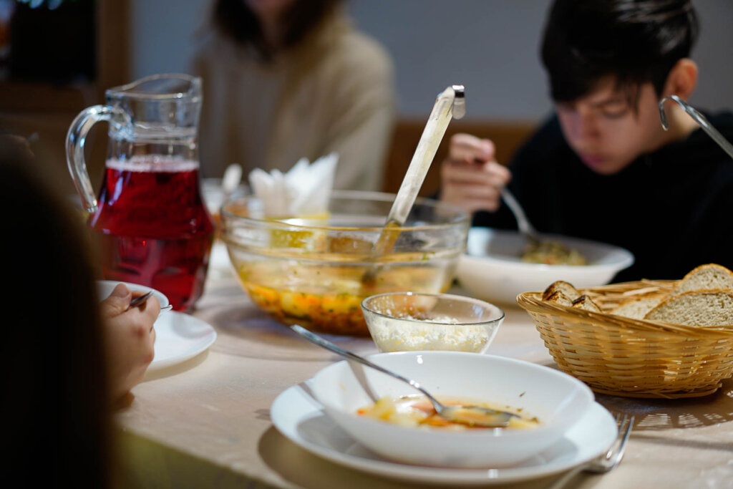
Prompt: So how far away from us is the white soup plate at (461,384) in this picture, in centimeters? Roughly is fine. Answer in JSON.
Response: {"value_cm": 87}

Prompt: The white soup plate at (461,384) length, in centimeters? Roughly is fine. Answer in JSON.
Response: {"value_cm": 21}

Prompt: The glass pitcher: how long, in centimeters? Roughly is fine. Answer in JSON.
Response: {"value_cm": 23}

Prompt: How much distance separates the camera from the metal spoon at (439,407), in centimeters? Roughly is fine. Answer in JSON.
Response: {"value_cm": 82}

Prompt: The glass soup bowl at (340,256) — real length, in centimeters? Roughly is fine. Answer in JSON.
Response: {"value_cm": 24}

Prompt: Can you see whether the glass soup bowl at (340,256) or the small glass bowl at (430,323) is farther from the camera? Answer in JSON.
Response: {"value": "glass soup bowl"}

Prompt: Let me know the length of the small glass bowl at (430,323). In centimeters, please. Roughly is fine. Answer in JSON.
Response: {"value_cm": 12}

